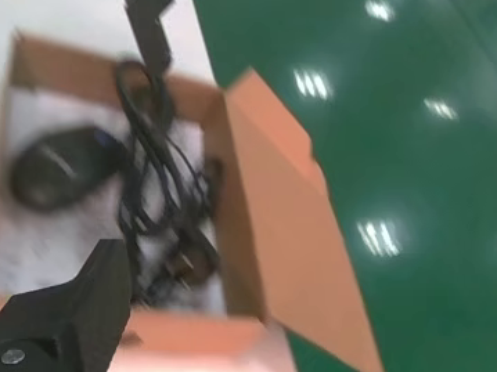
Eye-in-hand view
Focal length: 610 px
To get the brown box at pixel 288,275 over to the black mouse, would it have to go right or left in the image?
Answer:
Left
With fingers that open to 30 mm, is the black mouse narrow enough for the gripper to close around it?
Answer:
No
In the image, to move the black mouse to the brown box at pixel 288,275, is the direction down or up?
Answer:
Down
